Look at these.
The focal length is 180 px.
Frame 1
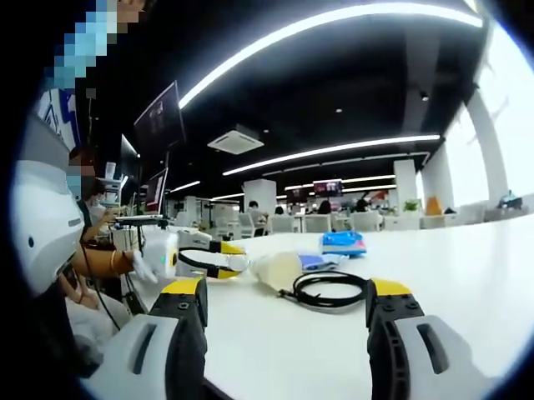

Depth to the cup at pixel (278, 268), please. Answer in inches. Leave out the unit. 11.1
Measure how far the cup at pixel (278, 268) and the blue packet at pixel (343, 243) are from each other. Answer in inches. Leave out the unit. 10.8
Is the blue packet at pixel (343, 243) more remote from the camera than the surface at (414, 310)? Yes
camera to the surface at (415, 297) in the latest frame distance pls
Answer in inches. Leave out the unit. 7.1
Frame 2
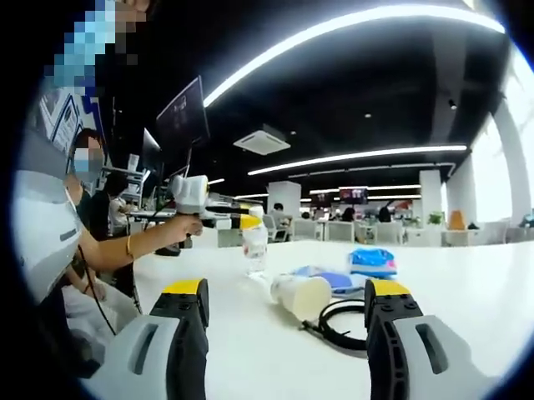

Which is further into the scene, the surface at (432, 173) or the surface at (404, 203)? surface at (404, 203)
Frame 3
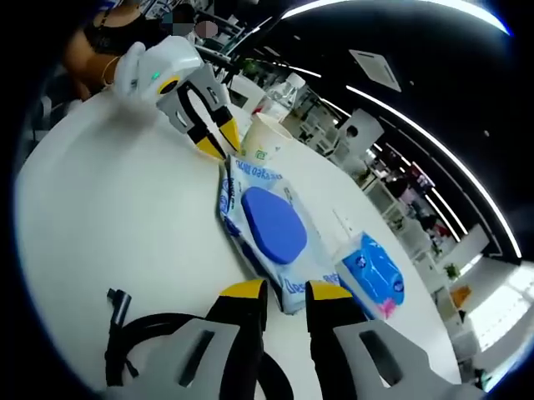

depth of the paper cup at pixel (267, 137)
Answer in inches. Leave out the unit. 10.2
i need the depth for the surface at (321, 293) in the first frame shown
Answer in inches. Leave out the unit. 10.3
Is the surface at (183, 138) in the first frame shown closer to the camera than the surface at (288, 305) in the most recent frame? No
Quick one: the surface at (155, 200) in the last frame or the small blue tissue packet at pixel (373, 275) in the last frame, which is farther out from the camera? small blue tissue packet at pixel (373, 275) in the last frame
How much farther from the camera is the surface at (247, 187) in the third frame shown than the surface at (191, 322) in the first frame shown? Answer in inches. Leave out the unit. 7.1
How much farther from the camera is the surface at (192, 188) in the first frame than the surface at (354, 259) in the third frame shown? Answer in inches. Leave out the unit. 192.5
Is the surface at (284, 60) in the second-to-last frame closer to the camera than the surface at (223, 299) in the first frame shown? No
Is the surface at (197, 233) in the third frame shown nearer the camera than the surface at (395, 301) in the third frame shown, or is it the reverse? surface at (197, 233) in the third frame shown
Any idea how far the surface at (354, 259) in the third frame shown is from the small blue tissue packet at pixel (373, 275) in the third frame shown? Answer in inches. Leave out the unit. 1.6
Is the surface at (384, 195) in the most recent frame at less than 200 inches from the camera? Yes
